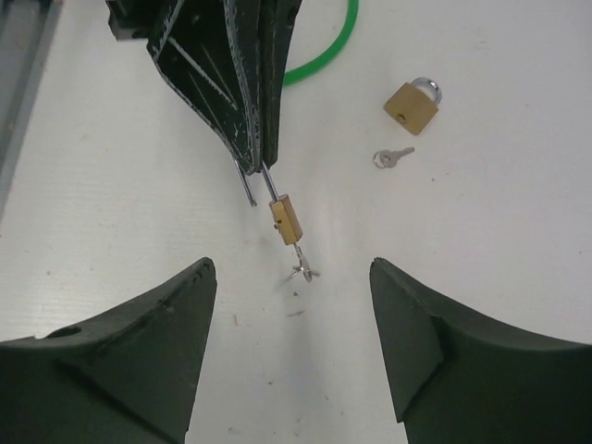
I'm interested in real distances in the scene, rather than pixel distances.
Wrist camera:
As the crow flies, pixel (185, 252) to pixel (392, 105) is 0.255 metres.
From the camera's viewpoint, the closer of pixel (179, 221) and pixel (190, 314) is pixel (190, 314).
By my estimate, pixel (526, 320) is 0.350 metres from the camera.
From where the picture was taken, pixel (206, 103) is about 0.201 metres away.
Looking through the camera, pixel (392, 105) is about 0.377 metres away.
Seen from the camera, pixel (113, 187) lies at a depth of 0.299 metres.
